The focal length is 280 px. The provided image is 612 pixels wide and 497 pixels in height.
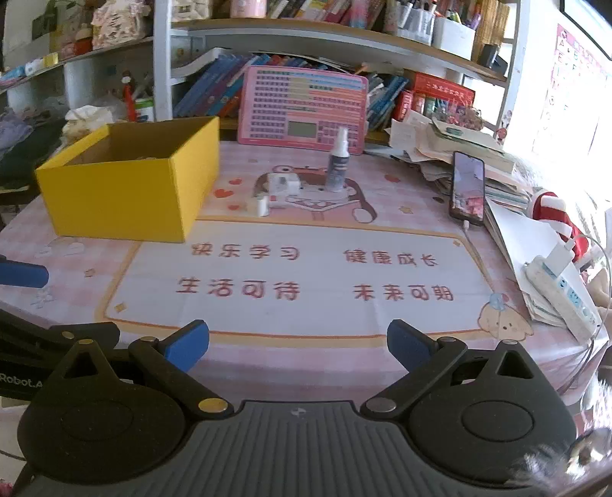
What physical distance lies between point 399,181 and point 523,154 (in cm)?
80.7

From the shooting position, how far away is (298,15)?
21.32 inches

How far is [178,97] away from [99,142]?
0.375 metres

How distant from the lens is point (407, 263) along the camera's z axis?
367 millimetres

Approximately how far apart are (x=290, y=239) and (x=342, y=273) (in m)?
0.087

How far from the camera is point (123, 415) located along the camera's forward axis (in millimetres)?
46

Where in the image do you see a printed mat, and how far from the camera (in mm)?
(306, 275), 332 mm

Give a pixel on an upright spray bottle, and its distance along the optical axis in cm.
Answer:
(339,161), 46.5 cm

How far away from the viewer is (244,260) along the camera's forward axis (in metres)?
0.343

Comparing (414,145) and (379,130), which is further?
(379,130)

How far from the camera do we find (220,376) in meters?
0.227

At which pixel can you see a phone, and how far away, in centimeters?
(469,187), 47.2 centimeters

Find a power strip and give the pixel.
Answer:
(562, 291)

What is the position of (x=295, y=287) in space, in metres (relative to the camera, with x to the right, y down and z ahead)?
(-0.001, 0.036, 0.317)

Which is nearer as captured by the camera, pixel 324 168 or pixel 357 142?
pixel 324 168

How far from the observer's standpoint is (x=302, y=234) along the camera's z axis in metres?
0.396

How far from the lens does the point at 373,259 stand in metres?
0.368

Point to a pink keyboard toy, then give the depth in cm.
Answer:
(302, 109), 64.5 cm

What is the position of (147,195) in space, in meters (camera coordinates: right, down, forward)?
(-0.180, -0.071, 0.306)

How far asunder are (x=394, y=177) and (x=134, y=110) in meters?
0.724

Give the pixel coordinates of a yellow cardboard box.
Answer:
[126,184]

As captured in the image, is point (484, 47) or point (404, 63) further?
point (404, 63)

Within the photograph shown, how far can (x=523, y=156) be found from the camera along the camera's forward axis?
2.704 feet
